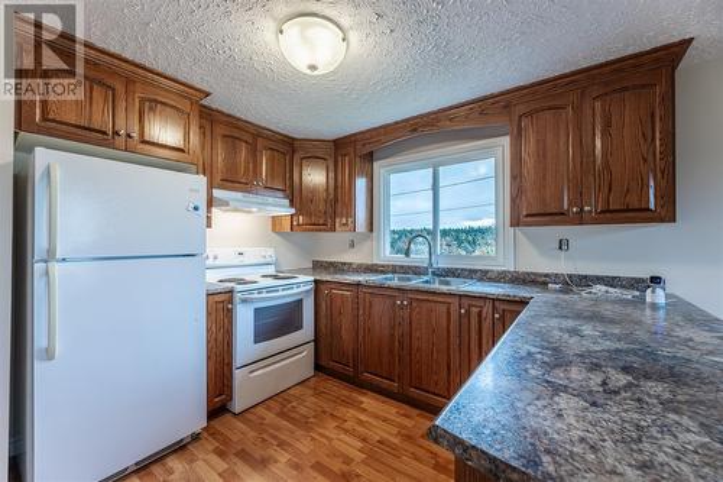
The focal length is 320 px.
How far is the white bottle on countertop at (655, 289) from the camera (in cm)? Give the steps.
Edge pixels: (655, 275), (655, 303)
True size ~ 14.2 cm
Apparent size = 303 - 275 = 28 px
Depth = focal length * true size / apparent size = 320 * 14.2 / 28 = 162.3 cm
